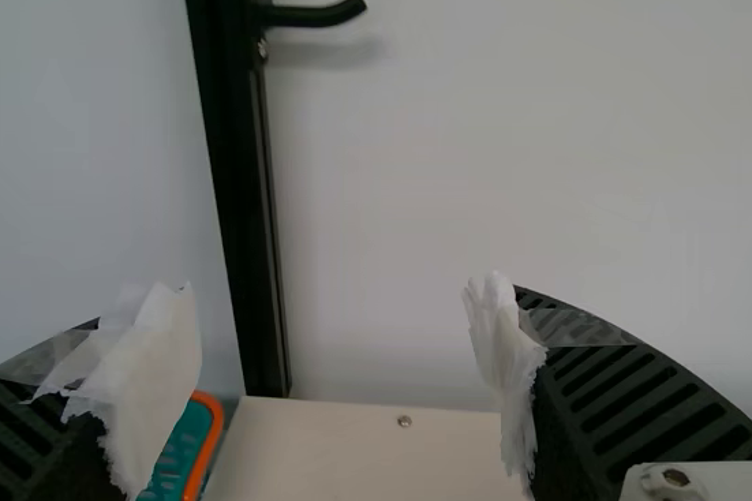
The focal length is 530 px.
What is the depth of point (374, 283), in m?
0.533
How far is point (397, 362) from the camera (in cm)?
58.2
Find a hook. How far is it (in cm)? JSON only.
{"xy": [320, 17], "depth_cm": 37.8}
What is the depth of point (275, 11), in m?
0.379
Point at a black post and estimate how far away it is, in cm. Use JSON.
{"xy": [234, 176], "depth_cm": 43.4}
